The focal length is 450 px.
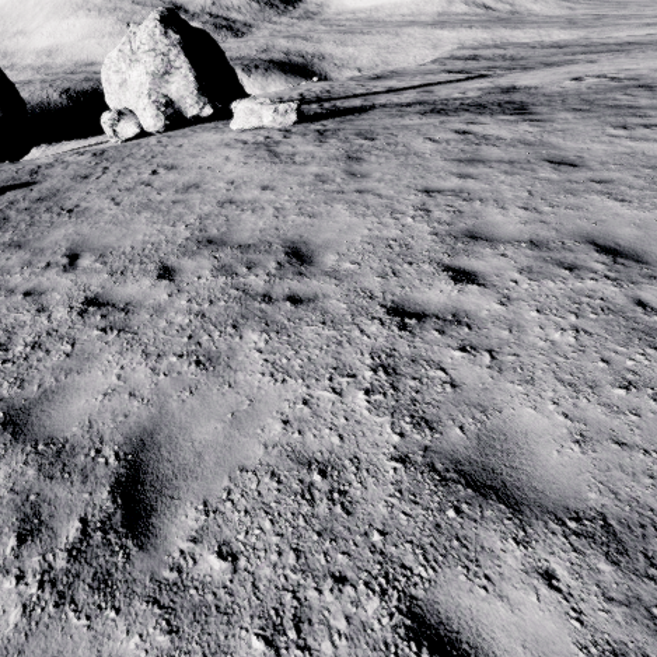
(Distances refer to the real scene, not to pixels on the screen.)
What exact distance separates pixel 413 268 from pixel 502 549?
3.72m

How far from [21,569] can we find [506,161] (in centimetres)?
982

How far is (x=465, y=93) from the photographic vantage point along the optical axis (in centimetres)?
2012

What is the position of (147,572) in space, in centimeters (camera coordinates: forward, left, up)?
(284, 114, -154)

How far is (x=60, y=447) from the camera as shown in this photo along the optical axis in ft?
12.6

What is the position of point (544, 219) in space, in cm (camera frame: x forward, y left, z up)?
(653, -315, 160)

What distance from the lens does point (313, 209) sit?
8.15 meters

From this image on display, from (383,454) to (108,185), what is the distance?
1189 centimetres

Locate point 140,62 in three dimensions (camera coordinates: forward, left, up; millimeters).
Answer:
(23771, 9920, 14078)

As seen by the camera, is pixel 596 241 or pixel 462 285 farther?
pixel 596 241

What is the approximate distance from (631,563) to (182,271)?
5972mm

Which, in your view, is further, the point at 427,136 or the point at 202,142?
the point at 202,142

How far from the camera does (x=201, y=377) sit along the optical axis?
4.40 m

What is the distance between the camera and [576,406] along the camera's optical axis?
11.6 ft

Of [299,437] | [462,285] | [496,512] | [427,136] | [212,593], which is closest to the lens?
[212,593]

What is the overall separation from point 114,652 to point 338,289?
13.3 ft

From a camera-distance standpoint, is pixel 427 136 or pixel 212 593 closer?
pixel 212 593

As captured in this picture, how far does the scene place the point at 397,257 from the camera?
20.0 ft

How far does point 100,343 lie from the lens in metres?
5.11

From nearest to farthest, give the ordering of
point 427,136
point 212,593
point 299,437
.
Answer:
point 212,593 → point 299,437 → point 427,136

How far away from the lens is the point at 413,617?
96.3 inches

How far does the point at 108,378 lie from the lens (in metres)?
4.55

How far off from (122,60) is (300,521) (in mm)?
28130
